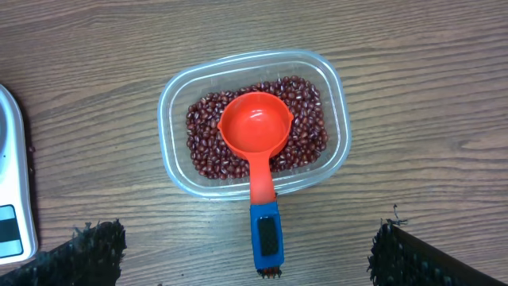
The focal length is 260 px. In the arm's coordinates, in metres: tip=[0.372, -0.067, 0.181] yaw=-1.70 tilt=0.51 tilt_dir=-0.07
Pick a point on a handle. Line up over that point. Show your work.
Handle: at (266, 233)
Spot straight below the gripper: (256, 198)
Offset right in the picture ≈ 0.007 m
Offset up in the picture ≈ -0.024 m
Picture right, in the arm's axes = (cos(yaw), sin(yaw)) = (cos(-1.70), sin(-1.70)) = (-0.129, -0.992)
Picture up, in the arm's axes = (-sin(yaw), cos(yaw)) = (0.992, -0.129)
Move = offset right × picture right + offset up × picture up = 0.007 × (-0.129, -0.992) + (-0.024) × (0.992, -0.129) = (-0.025, -0.004) m
Target = tip + move = (0.372, -0.067) + (-0.025, -0.004) = (0.347, -0.071) m
Distance to move = √((-0.025)² + (-0.004)²) = 0.025 m
Already lined up (within 0.02 m)? 0.025 ≥ 0.02, so no
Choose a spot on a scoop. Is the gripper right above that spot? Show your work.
Scoop: at (255, 130)
Spot straight below the gripper: (256, 198)
Offset right in the picture ≈ -0.002 m
Offset up in the picture ≈ 0.059 m
Picture right, in the arm's axes = (cos(yaw), sin(yaw)) = (cos(-1.70), sin(-1.70)) = (-0.129, -0.992)
Picture up, in the arm's axes = (-sin(yaw), cos(yaw)) = (0.992, -0.129)
Move = offset right × picture right + offset up × picture up = -0.002 × (-0.129, -0.992) + 0.059 × (0.992, -0.129) = (0.059, -0.006) m
Target = tip + move = (0.372, -0.067) + (0.059, -0.006) = (0.431, -0.073) m
Distance to move = √(0.059² + (-0.006)²) = 0.059 m
Lined up (within 0.02 m)? 0.059 ≥ 0.02, so no
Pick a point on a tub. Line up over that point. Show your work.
Tub: at (337, 103)
Spot straight below the gripper: (256, 198)
Offset right in the picture ≈ 0.067 m
Offset up in the picture ≈ 0.077 m
Picture right, in the arm's axes = (cos(yaw), sin(yaw)) = (cos(-1.70), sin(-1.70)) = (-0.129, -0.992)
Picture up, in the arm's axes = (-sin(yaw), cos(yaw)) = (0.992, -0.129)
Move = offset right × picture right + offset up × picture up = 0.067 × (-0.129, -0.992) + 0.077 × (0.992, -0.129) = (0.068, -0.076) m
Target = tip + move = (0.372, -0.067) + (0.068, -0.076) = (0.440, -0.143) m
Distance to move = √(0.068² + (-0.076)²) = 0.102 m
Already lined up (within 0.02 m)? 0.102 ≥ 0.02, so no
